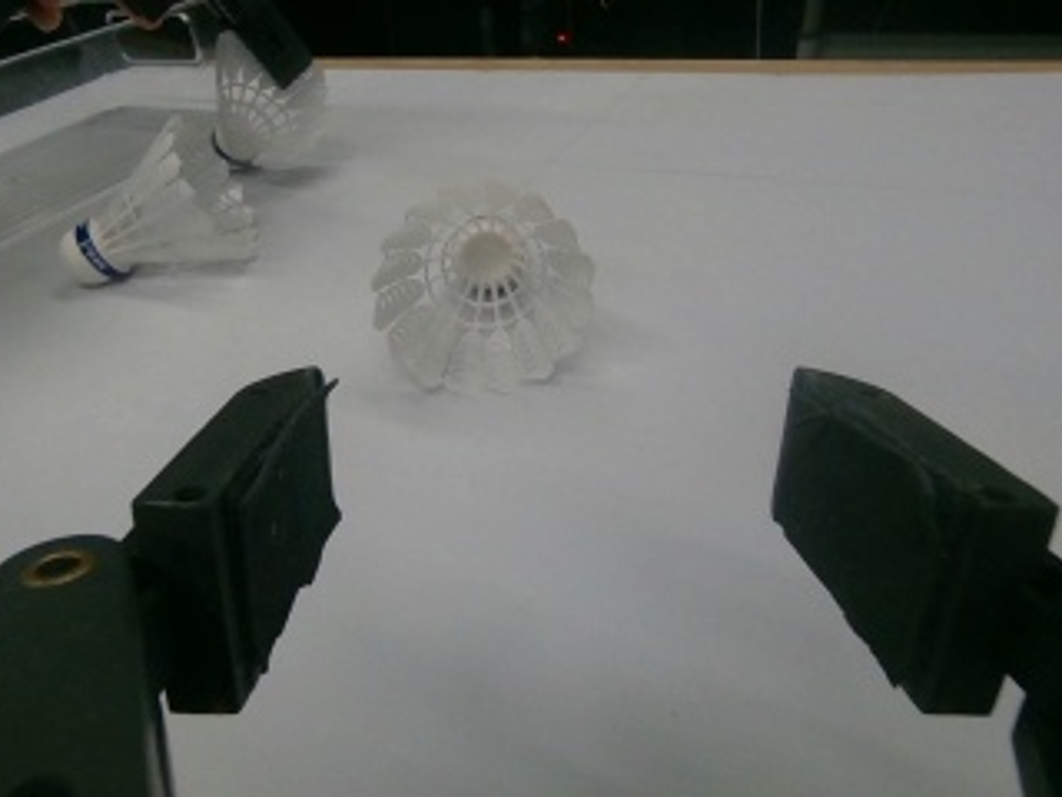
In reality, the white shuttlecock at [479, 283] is 2.5 inches wide.
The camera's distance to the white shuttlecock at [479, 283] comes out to 8.8 inches.
